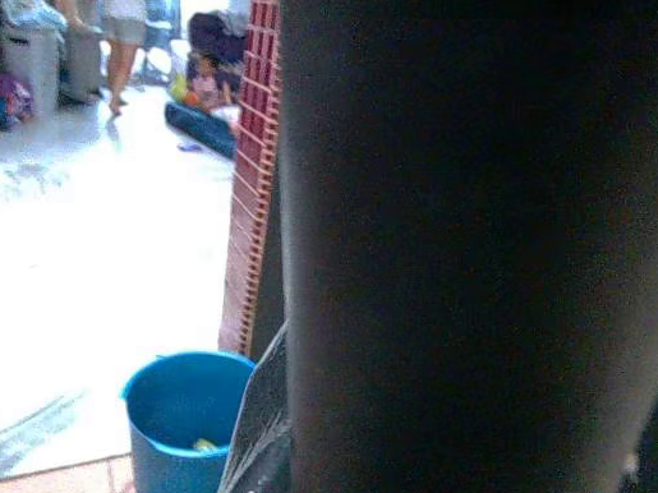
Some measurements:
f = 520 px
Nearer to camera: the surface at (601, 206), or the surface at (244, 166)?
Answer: The surface at (601, 206) is closer.
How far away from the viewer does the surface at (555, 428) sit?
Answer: That's 6.5 cm.
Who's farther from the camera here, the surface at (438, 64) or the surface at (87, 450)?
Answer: The surface at (87, 450), it's more distant.
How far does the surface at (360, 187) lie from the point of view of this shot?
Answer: About 5.8 cm.
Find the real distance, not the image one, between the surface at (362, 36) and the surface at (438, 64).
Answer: I'd say 0.9 cm.
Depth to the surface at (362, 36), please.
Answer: 5.3 cm or so.
